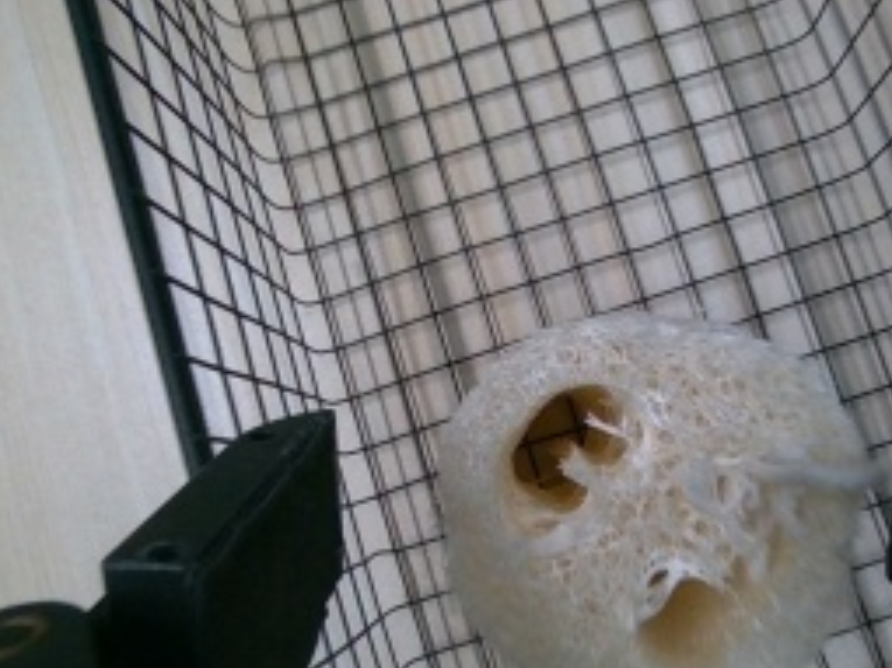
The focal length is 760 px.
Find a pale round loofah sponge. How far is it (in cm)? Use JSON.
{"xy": [659, 473], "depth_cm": 10.8}
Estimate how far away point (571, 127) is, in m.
0.20
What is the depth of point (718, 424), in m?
0.10
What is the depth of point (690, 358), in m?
0.10
